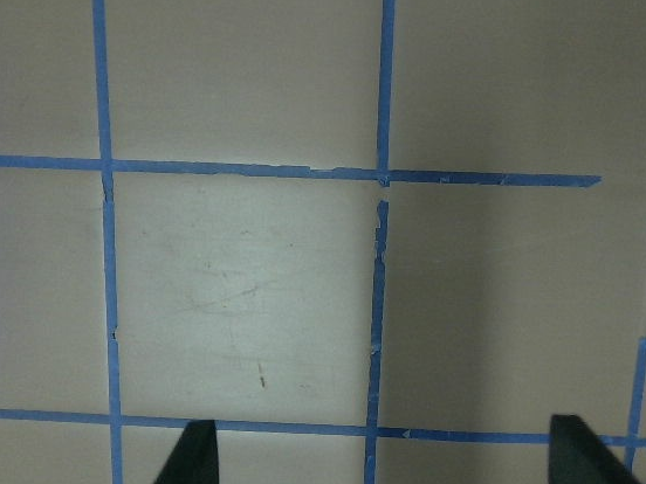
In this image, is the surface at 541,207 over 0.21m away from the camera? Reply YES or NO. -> YES.
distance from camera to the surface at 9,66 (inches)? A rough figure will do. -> 18
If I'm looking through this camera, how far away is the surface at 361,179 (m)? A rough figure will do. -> 0.47
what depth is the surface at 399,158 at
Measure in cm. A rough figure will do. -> 46
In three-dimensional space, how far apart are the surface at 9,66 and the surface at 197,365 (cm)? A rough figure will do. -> 31
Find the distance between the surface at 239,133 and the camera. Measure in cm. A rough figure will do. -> 47
